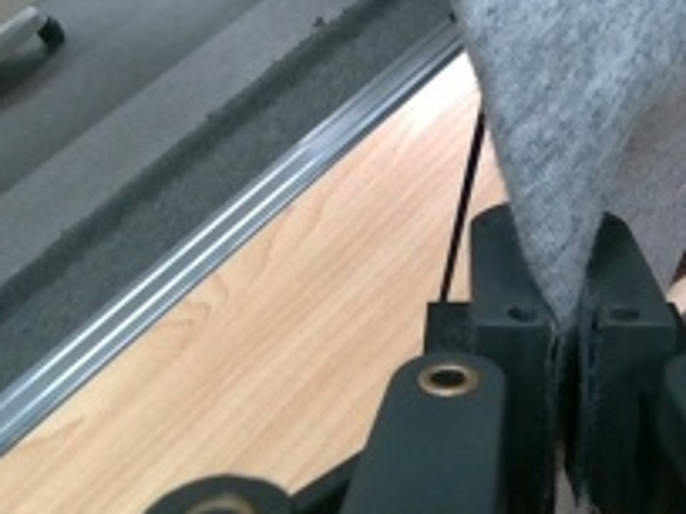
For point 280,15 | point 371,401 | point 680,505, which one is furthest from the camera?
point 280,15

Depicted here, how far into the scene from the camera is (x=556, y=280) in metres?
0.084

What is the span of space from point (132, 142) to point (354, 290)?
116.4 centimetres

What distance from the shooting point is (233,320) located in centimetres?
40.6

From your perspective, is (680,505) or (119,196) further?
(119,196)

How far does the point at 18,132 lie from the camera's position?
158.3 centimetres

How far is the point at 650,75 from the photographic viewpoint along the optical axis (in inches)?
3.12

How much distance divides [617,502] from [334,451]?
0.898 feet

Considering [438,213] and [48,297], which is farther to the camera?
[48,297]

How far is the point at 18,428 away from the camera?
1168mm

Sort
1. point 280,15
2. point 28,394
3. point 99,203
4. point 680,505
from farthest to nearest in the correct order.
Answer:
1. point 280,15
2. point 99,203
3. point 28,394
4. point 680,505

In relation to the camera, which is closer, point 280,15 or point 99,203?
point 99,203

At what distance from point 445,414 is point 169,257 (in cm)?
123.2

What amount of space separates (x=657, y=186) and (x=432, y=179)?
1.019 feet

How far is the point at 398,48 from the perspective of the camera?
139.2 cm

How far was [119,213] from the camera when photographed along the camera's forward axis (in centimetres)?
136.3

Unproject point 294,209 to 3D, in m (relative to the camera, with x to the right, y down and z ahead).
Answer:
(-0.026, -0.028, 0.437)

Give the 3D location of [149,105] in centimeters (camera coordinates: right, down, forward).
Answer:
(-37.2, -30.0, 150.8)

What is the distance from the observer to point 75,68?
165.3 centimetres

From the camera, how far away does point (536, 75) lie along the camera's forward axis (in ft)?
0.248

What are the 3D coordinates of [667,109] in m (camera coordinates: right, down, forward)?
(0.041, -0.019, 0.087)
